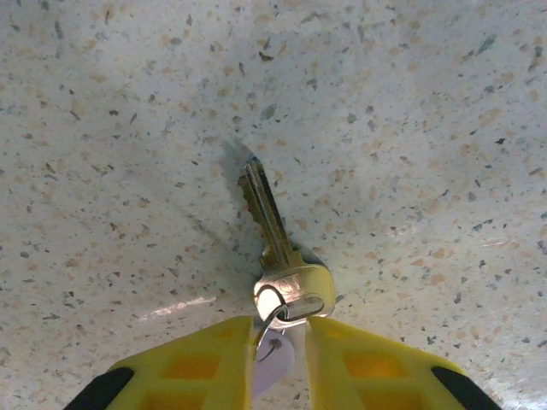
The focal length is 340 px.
depth to the spot at (249, 280)	10.0 cm
viewer distance to the spot at (3, 155)	8.8 cm
the spot at (183, 125) distance to camera	8.5 cm
range offset the spot at (134, 284) behind the spot at (409, 24)	2.5 cm
the spot at (28, 182) depth estimate	9.0 cm
